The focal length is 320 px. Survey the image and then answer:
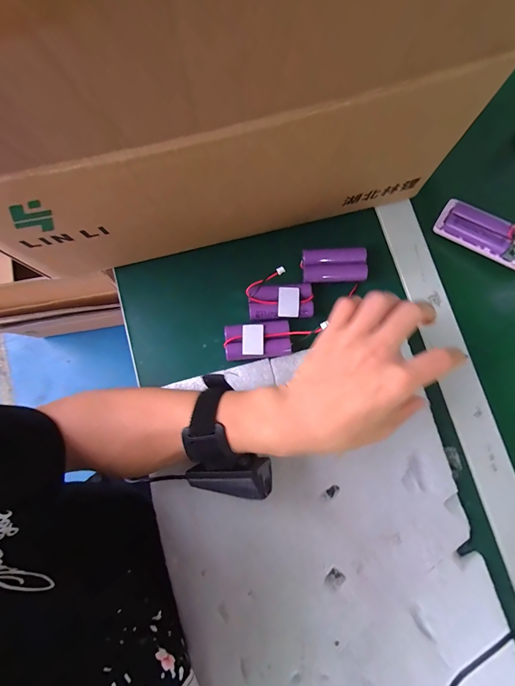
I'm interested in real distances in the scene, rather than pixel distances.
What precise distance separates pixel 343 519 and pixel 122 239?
33.2 centimetres

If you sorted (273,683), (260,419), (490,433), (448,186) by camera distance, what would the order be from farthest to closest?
(448,186)
(490,433)
(273,683)
(260,419)

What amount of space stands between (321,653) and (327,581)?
0.187ft

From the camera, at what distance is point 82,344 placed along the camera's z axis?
1.09m

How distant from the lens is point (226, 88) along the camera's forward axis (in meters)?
0.16

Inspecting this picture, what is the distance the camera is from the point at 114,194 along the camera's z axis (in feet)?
0.71

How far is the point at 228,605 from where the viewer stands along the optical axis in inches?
11.15

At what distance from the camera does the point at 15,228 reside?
23.4 cm

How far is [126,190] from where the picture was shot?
0.694 ft

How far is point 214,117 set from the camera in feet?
0.58

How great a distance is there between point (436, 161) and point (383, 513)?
339mm

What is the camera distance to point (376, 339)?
0.22 m

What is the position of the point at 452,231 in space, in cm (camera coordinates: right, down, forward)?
(21.1, -12.0, 34.1)

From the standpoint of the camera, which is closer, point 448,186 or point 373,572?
point 373,572

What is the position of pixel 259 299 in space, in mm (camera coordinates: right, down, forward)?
(2, -44, 321)

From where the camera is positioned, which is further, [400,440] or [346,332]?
[400,440]

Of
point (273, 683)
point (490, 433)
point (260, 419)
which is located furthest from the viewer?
point (490, 433)

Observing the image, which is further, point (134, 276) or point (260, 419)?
point (134, 276)

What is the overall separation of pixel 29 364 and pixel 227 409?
45.32 inches

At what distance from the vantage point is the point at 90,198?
21.6cm

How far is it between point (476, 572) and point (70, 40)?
454 mm

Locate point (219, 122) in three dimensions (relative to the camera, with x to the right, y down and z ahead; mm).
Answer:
(-22, -126, 180)

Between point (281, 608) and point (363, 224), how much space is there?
1.290 ft
